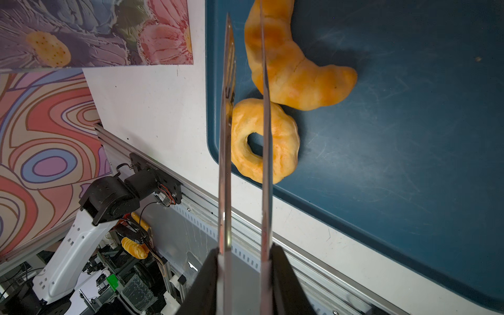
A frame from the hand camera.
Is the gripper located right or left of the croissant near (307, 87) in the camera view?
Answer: left
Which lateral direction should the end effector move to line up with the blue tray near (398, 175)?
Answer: right
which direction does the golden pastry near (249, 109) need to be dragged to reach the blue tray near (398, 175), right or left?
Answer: right
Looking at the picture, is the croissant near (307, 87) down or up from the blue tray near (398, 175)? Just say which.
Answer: up
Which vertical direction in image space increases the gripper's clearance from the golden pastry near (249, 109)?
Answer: down
